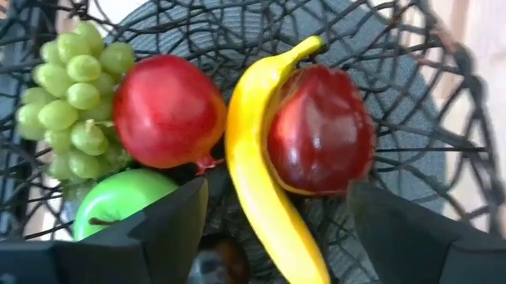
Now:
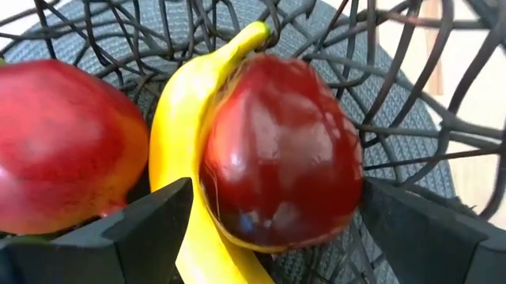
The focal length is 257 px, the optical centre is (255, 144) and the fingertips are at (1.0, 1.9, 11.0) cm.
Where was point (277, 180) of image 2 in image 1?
[318, 153]
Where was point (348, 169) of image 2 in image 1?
[365, 150]
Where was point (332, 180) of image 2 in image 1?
[353, 156]
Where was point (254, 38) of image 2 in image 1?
[310, 48]
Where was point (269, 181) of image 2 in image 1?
[313, 153]
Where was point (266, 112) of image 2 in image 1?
[315, 107]
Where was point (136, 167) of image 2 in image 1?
[219, 133]
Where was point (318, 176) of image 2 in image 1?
[344, 153]
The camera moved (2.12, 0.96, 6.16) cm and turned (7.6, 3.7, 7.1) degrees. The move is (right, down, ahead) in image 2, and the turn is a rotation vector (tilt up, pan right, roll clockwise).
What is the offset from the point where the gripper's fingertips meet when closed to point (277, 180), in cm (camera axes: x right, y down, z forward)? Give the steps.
Same point in image 1: (318, 153)
Lens distortion: small
Corrected for the turn = (318, 153) rotated by (-7.6, -3.7, -7.1) degrees = (304, 180)
Parallax in x = 304 - 277 = 27 px
Pixels from centre = 304 - 255 = 49 px
Depth = (focal length × move right - pixels from centre × move ahead) / parallax = (257 × 2.12 - 49 × 6.16) / 27 = (544.84 - 301.84) / 27 = 243 / 27 = 9.0 cm
Right of the camera = (x - centre x) × depth / focal length = (277 - 255) × 9.0 / 257 = 0.8 cm
Down from the camera = (y - centre y) × depth / focal length = (180 - 144) × 9.0 / 257 = 1.3 cm
From the fingertips = (right, down, depth) - fingertips = (0.8, 1.3, 9.0) - (1.0, 1.9, 11.0) = (-0.2, -0.6, -2.0) cm
Would the fingertips close on that exact spot? maybe
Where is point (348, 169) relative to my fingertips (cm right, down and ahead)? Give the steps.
Same point in image 1: (365, 150)
Lens distortion: small
Corrected for the turn = (365, 150) rotated by (-7.6, -3.7, -7.1) degrees = (349, 171)
Parallax in y = 171 - 169 = 2 px, too small to triangulate
Estimated depth ≈ 9.8 cm
Right of the camera = (x - centre x) × depth / focal length = (348 - 255) × 9.8 / 257 = 3.5 cm
Down from the camera = (y - centre y) × depth / focal length = (169 - 144) × 9.8 / 257 = 1.0 cm
From the fingertips = (right, down, depth) - fingertips = (3.5, 1.0, 9.8) - (1.0, 1.9, 11.0) = (2.5, -0.9, -1.2) cm
Would the fingertips close on that exact spot? maybe
